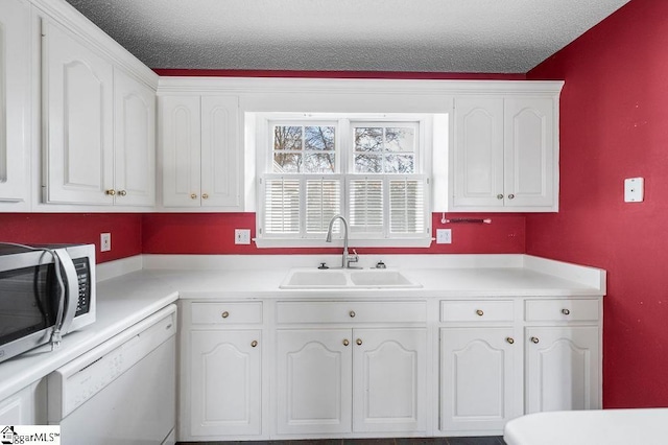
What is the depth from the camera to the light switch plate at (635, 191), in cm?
158.6
